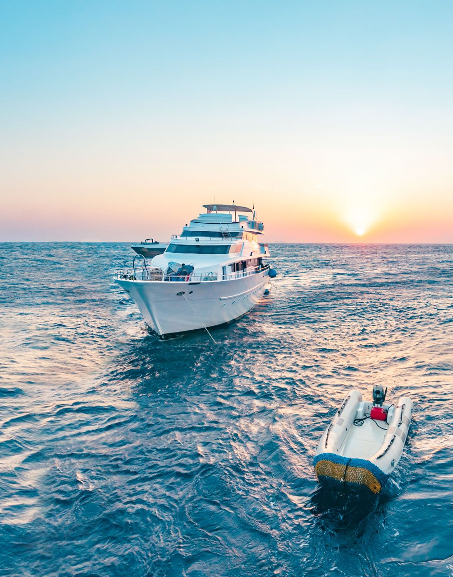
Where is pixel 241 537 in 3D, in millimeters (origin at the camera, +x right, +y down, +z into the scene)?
(353, 5897, 8647)

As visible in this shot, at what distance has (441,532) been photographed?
8.76 metres

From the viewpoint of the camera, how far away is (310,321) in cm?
3045

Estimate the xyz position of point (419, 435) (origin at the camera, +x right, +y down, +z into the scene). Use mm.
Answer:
(6800, 5200, 12852)

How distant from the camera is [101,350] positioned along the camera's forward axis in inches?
880

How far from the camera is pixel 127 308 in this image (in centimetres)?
3455

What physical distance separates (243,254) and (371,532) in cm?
2275

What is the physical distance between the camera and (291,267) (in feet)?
257

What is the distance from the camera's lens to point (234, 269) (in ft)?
89.4

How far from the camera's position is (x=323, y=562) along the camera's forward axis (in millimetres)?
7948

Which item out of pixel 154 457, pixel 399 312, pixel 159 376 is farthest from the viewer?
pixel 399 312

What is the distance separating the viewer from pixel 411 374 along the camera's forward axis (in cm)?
1849

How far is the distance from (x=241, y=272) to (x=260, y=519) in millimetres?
18552

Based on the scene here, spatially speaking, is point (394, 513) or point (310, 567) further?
point (394, 513)

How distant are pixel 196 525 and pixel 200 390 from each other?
825 centimetres

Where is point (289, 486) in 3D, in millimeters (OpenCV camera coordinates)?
(1803, 5651, 10399)

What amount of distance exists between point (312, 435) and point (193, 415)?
15.7 ft

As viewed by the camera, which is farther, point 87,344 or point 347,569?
point 87,344

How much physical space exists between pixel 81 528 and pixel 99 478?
75.8 inches

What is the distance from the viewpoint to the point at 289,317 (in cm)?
3193

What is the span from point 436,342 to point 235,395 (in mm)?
15230

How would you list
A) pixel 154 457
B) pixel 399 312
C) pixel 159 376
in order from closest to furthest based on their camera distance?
1. pixel 154 457
2. pixel 159 376
3. pixel 399 312

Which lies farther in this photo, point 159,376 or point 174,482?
point 159,376
